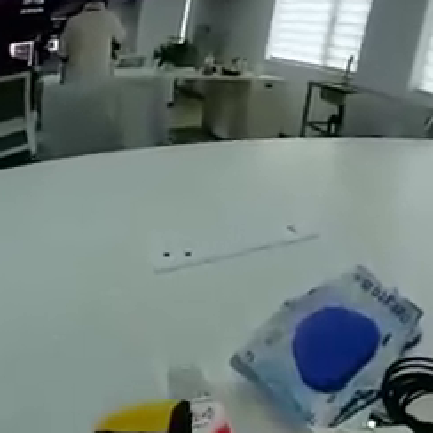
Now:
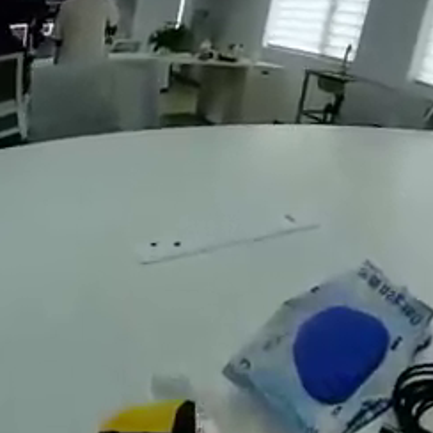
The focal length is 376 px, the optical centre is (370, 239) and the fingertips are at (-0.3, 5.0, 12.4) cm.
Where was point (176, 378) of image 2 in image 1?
[187, 369]
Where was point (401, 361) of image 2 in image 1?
[391, 355]
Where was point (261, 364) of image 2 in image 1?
[263, 357]
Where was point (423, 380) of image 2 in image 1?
[410, 373]
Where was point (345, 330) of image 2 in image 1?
[339, 328]
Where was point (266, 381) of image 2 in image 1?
[268, 371]
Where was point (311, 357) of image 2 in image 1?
[308, 351]
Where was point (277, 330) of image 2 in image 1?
[278, 328]
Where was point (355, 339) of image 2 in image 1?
[349, 336]
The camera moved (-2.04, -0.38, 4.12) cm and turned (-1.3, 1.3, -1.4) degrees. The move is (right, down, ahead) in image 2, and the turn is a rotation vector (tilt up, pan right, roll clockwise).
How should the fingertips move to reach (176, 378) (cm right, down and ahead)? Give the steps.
Match in image 1: (187, 369)
Lens distortion: too large to triangulate
Estimated depth ~ 24.5 cm
Right of the camera ~ -14.8 cm
Down from the camera ~ 10.6 cm
From the fingertips = (right, down, depth) - fingertips = (-14.8, 10.6, 24.5) - (-0.3, 5.0, 12.4) = (-14.5, 5.6, 12.1) cm
Between the fingers? no
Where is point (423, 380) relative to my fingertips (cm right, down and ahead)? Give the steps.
Match in image 1: (410, 373)
Lens distortion: small
Without the rotation = (410, 373) rotated by (1.3, -1.3, 1.4) degrees = (398, 364)
Disparity in x = 398 - 423 = -25 px
Pixels from centre = 398 - 370 = 28 px
Depth = (focal length * move right - pixels from centre * move ahead) / disparity = (376 * (-2.04) - 28 * 4.12) / (-25) = (-767.04 - 115.36) / (-25) = -882.4 / (-25) = 35.3 cm
Right of the camera ~ 5.3 cm
Down from the camera ~ 14.0 cm
From the fingertips = (right, down, depth) - fingertips = (5.3, 14.0, 35.3) - (-0.3, 5.0, 12.4) = (5.6, 9.0, 22.9) cm
Between the fingers? no
